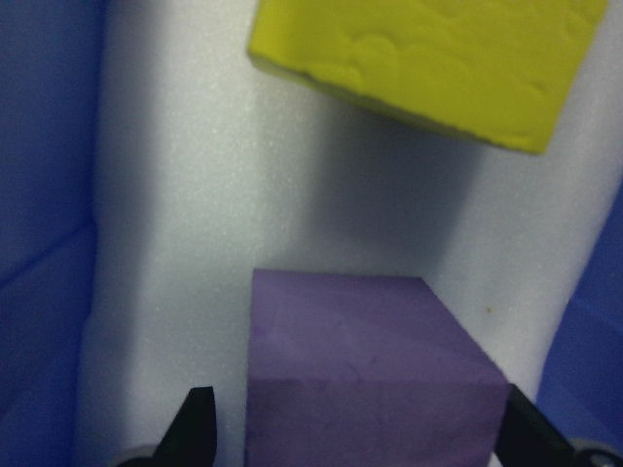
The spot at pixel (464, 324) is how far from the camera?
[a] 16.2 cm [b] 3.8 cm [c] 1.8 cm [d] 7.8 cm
a
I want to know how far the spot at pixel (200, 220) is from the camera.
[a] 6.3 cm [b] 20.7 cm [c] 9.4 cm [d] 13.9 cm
d
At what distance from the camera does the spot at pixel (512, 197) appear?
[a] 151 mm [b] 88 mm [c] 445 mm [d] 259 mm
a
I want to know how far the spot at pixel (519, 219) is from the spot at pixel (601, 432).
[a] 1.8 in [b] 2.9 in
b
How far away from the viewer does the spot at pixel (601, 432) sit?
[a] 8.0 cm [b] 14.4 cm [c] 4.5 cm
b
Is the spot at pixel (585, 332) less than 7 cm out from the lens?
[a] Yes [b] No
b
